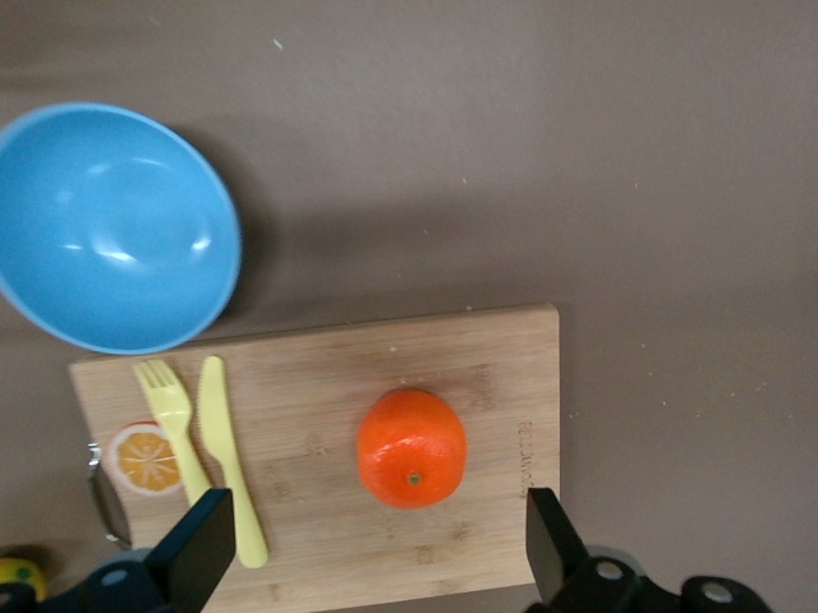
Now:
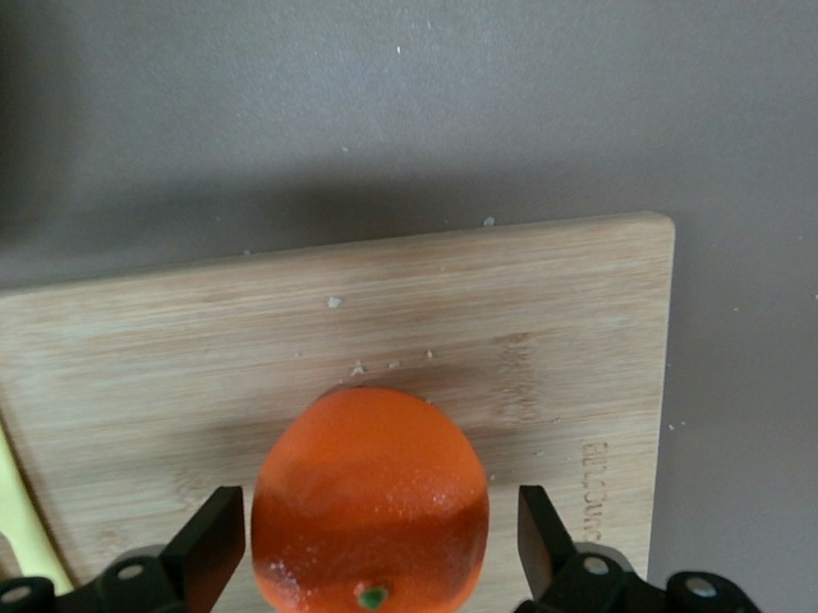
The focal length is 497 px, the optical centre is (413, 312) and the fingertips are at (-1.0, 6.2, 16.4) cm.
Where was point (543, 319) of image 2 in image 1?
[495, 357]
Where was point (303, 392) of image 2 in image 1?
[375, 392]
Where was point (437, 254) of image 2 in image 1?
[442, 326]
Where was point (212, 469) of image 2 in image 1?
[326, 432]
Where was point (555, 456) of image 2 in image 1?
[503, 429]
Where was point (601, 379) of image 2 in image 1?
[526, 388]
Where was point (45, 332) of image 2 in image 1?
[255, 361]
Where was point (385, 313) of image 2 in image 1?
[416, 354]
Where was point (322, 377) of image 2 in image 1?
[385, 385]
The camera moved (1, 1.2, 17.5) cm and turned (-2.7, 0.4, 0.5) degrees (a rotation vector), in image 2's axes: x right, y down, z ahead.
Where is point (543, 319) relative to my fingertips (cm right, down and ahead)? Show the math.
Match in image 1: (495, 357)
Lens distortion: small
Without the rotation = (495, 357) rotated by (2.7, -0.4, -0.5) degrees = (491, 333)
Disparity in x = 491 - 543 = -52 px
Pixels from centre = 491 - 413 = 78 px
Depth = (focal length * move right - pixels from centre * move ahead) / disparity = (497 * 1 - 78 * 17.5) / (-52) = (497 - 1365) / (-52) = -868 / (-52) = 16.7 cm
Right of the camera = (x - centre x) * depth / focal length = (543 - 413) * 16.7 / 497 = 4.4 cm
Down from the camera = (y - centre y) * depth / focal length = (319 - 312) * 16.7 / 497 = 0.2 cm
From the fingertips = (right, down, depth) - fingertips = (4.4, 0.2, 16.7) - (-1.0, 6.2, 16.4) = (5.4, -6.0, 0.3) cm
Is that point where the fingertips would close? no
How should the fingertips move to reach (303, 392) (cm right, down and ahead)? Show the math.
Match in image 1: (375, 392)
Lens distortion: small
Without the rotation = (375, 392) rotated by (2.7, -0.4, -0.5) degrees = (372, 369)
Disparity in x = 372 - 303 = 69 px
Pixels from centre = 372 - 413 = -41 px
Depth = (focal length * move right - pixels from centre * move ahead) / disparity = (497 * 1 - (-41) * 17.5) / 69 = (497 - (-717.5)) / 69 = 1214.5 / 69 = 17.6 cm
Right of the camera = (x - centre x) * depth / focal length = (303 - 413) * 17.6 / 497 = -3.9 cm
Down from the camera = (y - centre y) * depth / focal length = (392 - 312) * 17.6 / 497 = 2.8 cm
From the fingertips = (right, down, depth) - fingertips = (-3.9, 2.8, 17.6) - (-1.0, 6.2, 16.4) = (-2.9, -3.4, 1.2) cm
Is that point where the fingertips would close? no
